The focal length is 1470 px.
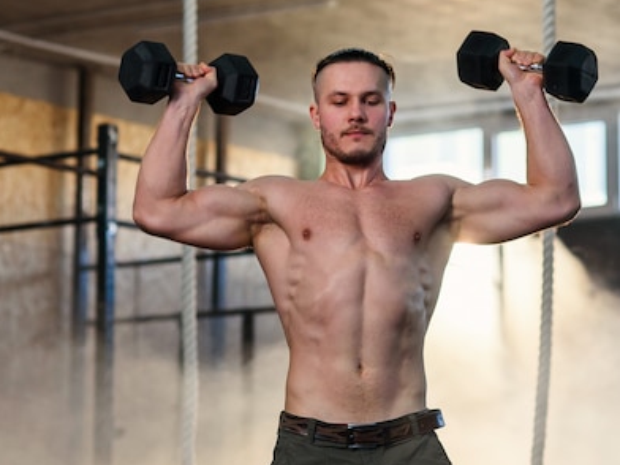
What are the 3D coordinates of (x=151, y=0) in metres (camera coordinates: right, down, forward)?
(-0.83, -1.21, 7.70)

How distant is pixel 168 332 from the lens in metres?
9.36

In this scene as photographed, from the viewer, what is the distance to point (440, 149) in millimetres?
10232

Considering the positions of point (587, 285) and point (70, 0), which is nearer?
point (70, 0)

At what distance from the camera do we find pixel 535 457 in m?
3.08

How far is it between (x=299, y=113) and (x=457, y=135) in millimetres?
1107

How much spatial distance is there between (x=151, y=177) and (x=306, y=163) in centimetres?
795

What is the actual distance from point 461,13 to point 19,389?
3.22 metres

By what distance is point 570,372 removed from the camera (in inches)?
326

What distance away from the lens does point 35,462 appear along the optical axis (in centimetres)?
779

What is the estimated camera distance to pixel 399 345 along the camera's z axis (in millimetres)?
2537

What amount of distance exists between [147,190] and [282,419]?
0.46 m

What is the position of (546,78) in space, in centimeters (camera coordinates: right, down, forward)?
(42, -27, 259)

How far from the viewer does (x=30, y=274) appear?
855 centimetres

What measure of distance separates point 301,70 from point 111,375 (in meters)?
3.48

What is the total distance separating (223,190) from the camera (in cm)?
263

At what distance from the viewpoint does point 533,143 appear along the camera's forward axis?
262 centimetres

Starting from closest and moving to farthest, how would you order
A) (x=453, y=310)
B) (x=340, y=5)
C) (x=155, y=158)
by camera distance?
1. (x=155, y=158)
2. (x=340, y=5)
3. (x=453, y=310)

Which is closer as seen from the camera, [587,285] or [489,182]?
[489,182]

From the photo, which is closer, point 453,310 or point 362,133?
point 362,133

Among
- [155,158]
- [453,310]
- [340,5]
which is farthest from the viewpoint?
[453,310]

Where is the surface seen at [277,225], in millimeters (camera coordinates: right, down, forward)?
(-58, -13, 2639)

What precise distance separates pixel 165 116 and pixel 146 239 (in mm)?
6665
